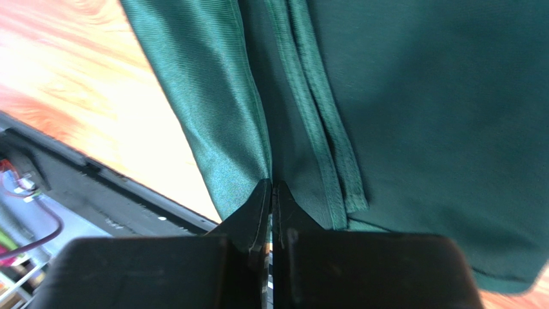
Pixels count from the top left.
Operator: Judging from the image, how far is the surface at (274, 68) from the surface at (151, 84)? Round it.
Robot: About 9 centimeters
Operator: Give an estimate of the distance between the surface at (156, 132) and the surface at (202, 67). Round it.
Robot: About 9 centimeters
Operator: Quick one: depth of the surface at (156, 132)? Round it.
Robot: About 20 centimeters
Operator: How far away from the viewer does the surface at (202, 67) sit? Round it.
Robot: About 13 centimeters
